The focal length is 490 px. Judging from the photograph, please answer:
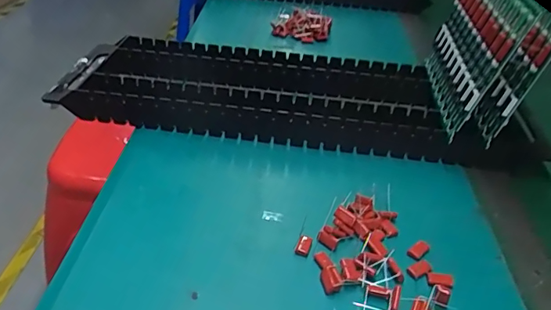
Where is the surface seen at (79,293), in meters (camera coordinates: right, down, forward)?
(-0.126, 0.088, 0.307)

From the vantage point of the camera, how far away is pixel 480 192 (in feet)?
1.347

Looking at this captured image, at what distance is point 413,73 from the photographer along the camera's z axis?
0.517 m

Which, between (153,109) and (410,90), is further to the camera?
(410,90)

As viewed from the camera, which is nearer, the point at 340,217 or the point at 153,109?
the point at 340,217

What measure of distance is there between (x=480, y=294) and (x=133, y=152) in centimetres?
29.1

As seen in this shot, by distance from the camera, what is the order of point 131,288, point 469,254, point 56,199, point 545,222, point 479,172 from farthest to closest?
point 56,199 > point 479,172 > point 545,222 > point 469,254 > point 131,288

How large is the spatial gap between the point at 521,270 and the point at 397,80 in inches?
9.42

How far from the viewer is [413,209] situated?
37.7 cm

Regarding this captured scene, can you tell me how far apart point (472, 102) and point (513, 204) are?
0.091 m

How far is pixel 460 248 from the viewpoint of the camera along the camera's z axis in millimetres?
347

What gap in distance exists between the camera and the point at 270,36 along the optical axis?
2.217ft

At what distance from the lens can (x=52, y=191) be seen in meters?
0.835

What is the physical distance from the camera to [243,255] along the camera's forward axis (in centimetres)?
33.7

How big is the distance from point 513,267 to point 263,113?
0.230m

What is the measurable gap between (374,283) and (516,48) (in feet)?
0.700

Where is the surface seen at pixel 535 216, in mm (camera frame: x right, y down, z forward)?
(209, 50, 396)

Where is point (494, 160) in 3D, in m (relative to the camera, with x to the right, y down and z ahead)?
(0.194, 0.005, 0.436)

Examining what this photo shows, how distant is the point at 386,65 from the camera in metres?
0.528

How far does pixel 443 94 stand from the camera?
46.3 centimetres

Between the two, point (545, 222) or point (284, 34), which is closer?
point (545, 222)

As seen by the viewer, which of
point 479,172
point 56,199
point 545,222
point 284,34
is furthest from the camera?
point 56,199

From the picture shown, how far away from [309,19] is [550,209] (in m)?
0.383
